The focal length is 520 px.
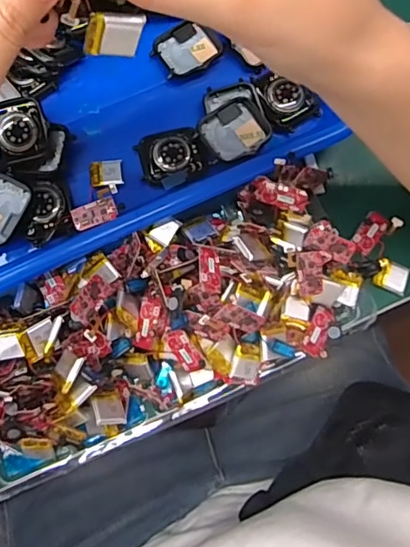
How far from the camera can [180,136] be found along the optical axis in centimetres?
33.3

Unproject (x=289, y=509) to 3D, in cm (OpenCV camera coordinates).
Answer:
(5.0, 14.6, 36.2)

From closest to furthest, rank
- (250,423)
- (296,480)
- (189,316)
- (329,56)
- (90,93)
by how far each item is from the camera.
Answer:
(329,56), (189,316), (90,93), (296,480), (250,423)

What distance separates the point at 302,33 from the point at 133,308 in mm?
198

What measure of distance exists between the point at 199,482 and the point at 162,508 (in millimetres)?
39

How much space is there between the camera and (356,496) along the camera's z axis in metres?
0.36

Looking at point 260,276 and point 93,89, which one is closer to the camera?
point 260,276

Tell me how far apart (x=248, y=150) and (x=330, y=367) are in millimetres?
294

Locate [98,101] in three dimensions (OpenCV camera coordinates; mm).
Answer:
(-75, -121, 345)

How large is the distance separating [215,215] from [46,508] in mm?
328

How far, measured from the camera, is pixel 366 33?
18.3cm

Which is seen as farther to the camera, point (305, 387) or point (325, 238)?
point (305, 387)

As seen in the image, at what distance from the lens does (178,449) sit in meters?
0.54

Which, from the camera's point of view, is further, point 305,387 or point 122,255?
point 305,387

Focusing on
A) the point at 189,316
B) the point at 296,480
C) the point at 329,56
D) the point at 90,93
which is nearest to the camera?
the point at 329,56

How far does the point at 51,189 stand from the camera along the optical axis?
1.046ft

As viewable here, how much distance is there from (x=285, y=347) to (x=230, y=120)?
0.15 metres

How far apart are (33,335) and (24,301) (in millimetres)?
38

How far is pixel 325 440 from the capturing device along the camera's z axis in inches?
17.58

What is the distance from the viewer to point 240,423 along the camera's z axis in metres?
0.54

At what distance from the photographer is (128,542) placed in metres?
0.49

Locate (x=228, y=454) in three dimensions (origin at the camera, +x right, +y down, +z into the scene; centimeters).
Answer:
(1.9, 16.5, 52.2)

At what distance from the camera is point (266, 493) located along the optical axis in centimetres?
44.0
